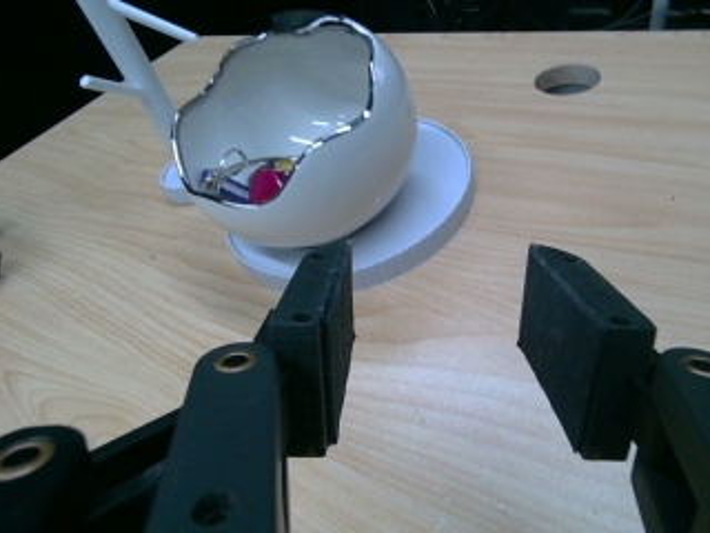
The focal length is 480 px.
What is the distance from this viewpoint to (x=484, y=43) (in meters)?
0.447

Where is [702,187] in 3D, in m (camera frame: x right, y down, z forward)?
(0.195, -0.044, 0.253)

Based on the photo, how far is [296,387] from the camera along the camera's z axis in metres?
0.078

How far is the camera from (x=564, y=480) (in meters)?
0.177

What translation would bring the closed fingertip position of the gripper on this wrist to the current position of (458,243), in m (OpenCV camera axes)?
(0.042, -0.020, 0.167)

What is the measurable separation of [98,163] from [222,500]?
0.511 metres

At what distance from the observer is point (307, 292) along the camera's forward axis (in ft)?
0.283

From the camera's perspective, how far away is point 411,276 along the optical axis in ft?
0.887

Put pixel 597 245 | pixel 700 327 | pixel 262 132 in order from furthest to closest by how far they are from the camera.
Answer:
pixel 262 132
pixel 597 245
pixel 700 327

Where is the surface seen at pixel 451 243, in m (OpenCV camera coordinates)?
(0.057, -0.014, 0.279)

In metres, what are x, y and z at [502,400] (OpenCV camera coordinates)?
(0.065, 0.059, 0.206)

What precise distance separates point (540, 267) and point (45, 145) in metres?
0.613

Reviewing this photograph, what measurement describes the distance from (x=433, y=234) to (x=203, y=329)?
0.475ft

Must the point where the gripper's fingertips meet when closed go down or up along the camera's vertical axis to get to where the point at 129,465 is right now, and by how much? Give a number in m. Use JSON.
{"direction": "down", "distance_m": 0.021}

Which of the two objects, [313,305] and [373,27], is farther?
[373,27]

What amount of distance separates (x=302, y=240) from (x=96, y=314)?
163 millimetres

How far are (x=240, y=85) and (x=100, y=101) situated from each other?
397mm

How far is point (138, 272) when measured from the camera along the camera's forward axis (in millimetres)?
347

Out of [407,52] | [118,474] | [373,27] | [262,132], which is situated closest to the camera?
[118,474]

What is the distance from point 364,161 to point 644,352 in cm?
17.6

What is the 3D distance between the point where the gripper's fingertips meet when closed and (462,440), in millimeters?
114

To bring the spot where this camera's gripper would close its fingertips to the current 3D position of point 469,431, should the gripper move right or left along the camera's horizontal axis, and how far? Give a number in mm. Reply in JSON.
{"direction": "right", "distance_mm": 30}

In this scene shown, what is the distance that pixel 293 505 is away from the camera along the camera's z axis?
0.202 m

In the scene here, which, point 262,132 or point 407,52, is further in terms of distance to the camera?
point 407,52

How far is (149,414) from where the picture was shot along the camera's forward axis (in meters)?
0.258

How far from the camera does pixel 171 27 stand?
0.318 metres

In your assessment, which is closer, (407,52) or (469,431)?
(469,431)
